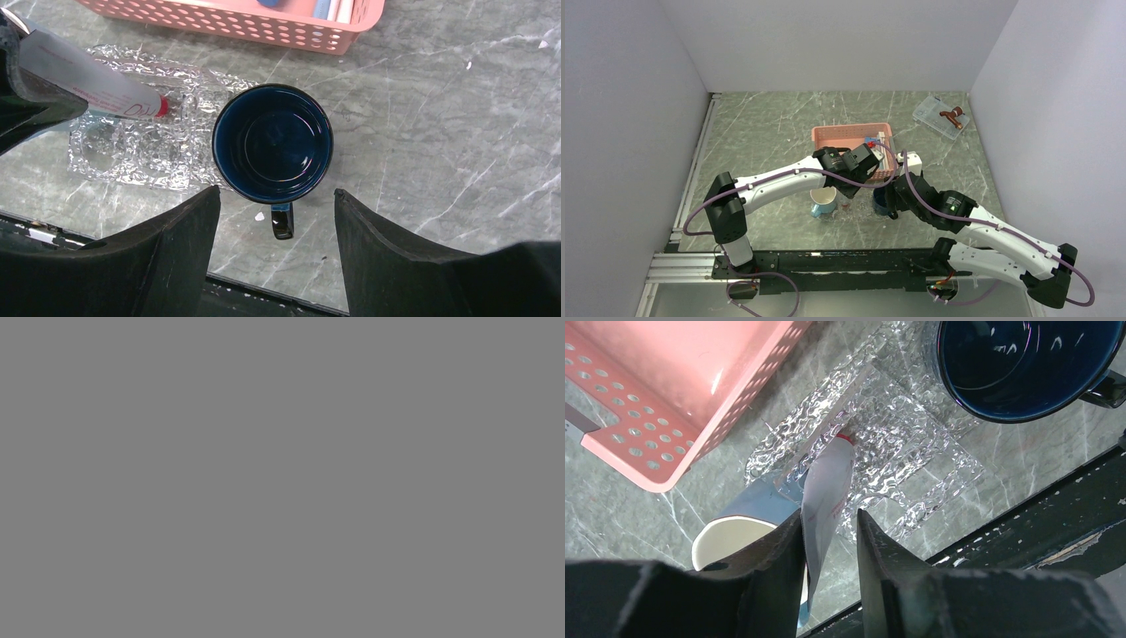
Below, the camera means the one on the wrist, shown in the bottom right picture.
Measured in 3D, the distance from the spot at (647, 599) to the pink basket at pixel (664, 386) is 28.3 centimeters.
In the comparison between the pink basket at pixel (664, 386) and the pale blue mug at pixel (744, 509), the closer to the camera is the pale blue mug.
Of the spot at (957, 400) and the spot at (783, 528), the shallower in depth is the spot at (783, 528).
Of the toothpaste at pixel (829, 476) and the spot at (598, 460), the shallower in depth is the toothpaste at pixel (829, 476).
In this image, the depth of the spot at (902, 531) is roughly 29.7 centimeters.
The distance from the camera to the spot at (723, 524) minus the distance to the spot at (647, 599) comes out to 14.8 centimeters.
